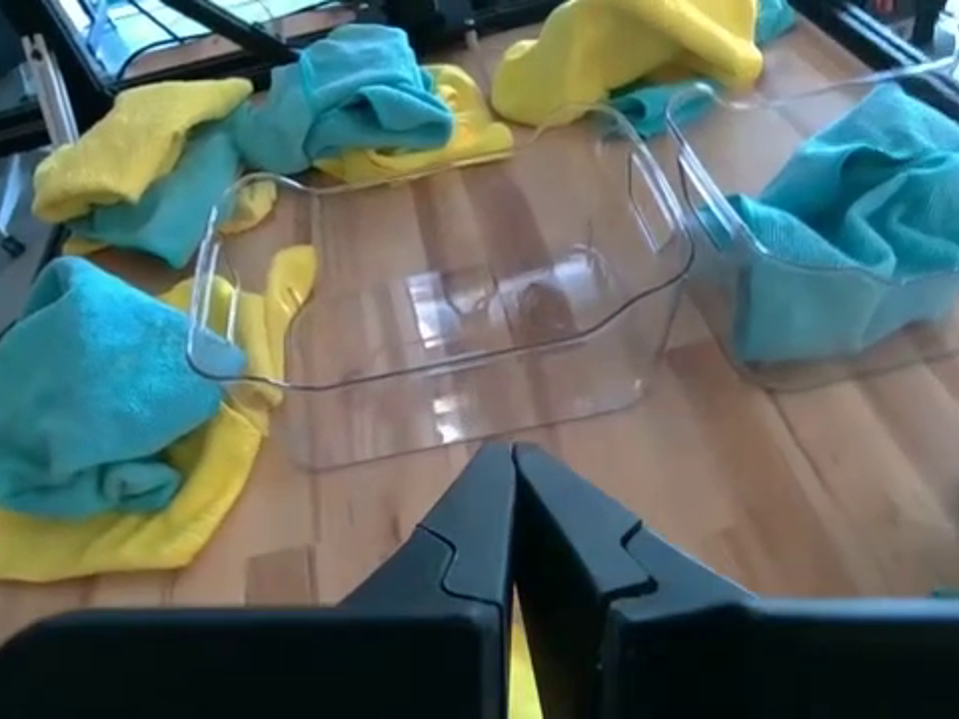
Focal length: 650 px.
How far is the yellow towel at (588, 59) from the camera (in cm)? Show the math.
Actual size ~ 21.6 cm
Opposite edges: (497, 67), (754, 47)
Apparent size = sqrt((754 - 497)**2 + (67 - 47)**2) = 258 px
Distance from the camera = focal length * actual size / apparent size = 650 * 21.6 / 258 = 54.4 cm
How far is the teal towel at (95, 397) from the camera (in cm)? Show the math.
Actual size ~ 13.9 cm
Opposite edges: (32, 513), (150, 297)
Apparent size = sqrt((150 - 32)**2 + (513 - 297)**2) = 246 px
Distance from the camera = focal length * actual size / apparent size = 650 * 13.9 / 246 = 36.7 cm
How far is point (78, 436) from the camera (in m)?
0.343
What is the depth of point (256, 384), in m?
0.401
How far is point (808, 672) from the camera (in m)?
0.035
